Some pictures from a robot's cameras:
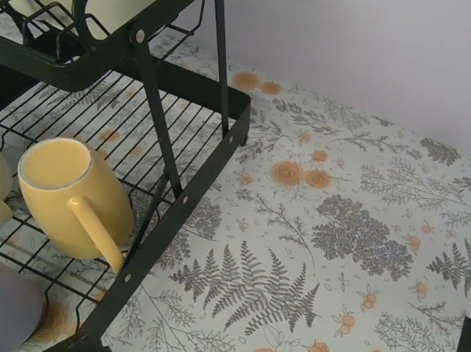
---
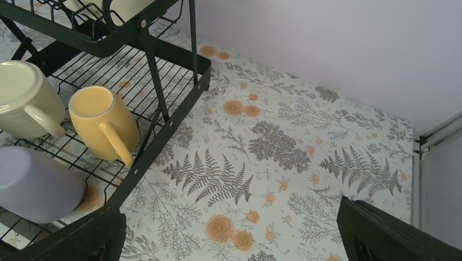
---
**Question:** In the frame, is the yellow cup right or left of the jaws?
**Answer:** Left.

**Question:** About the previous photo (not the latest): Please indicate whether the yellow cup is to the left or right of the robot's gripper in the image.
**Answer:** Left.

